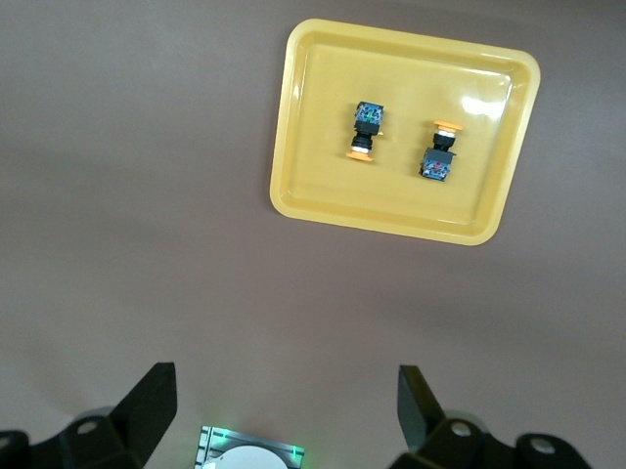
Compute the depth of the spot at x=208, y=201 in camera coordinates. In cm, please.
58.2
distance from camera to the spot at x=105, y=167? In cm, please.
57.5
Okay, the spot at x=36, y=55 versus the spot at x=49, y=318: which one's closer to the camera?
spot at x=36, y=55
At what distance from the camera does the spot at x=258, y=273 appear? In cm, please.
61.0
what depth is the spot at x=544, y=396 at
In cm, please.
64.4
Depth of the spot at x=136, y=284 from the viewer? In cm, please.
62.7
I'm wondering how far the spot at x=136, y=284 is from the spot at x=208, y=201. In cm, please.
19.5
